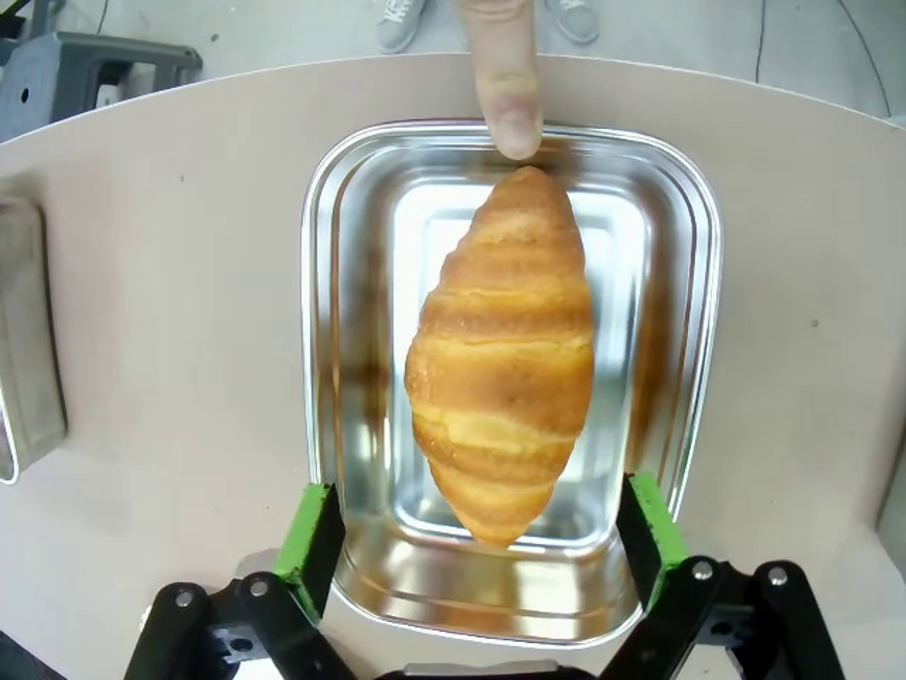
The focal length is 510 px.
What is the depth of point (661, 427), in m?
0.167
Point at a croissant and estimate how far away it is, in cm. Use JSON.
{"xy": [501, 353], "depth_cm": 16.4}
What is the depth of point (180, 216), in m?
0.220
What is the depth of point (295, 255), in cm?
21.5
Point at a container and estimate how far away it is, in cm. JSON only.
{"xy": [398, 190], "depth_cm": 19.3}
